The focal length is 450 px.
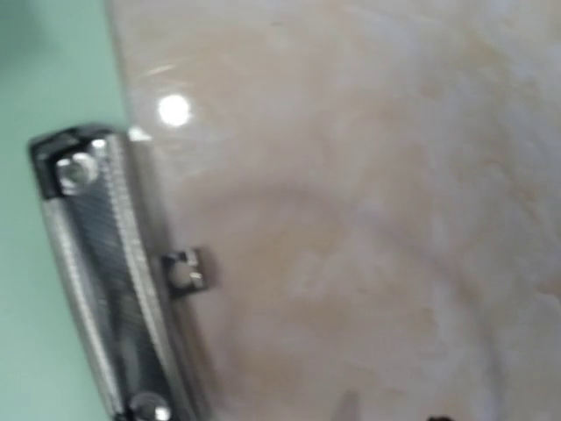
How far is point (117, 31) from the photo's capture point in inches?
4.98

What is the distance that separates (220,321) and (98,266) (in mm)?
40

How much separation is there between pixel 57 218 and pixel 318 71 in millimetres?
92

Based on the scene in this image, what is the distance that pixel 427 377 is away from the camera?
0.488ft

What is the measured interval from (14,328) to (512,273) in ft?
0.564

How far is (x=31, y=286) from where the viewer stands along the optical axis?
12.1 centimetres

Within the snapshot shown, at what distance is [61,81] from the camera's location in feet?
0.404

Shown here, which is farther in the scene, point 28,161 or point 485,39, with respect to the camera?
point 485,39

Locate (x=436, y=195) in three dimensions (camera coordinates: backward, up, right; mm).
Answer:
(-149, 5, 55)

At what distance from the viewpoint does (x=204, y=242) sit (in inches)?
5.21

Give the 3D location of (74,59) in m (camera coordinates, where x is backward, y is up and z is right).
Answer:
(-0.124, 0.046, -0.061)

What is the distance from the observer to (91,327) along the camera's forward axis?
124 millimetres

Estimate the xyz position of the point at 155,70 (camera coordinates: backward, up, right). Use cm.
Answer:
(-12.9, 4.2, -3.6)

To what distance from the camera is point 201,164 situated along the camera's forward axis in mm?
132

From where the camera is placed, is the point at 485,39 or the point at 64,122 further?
the point at 485,39

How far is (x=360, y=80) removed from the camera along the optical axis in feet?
0.470

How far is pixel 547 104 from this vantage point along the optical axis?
161 millimetres

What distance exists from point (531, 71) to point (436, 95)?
0.160ft

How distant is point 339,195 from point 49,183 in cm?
8.7

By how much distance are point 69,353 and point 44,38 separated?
0.096m
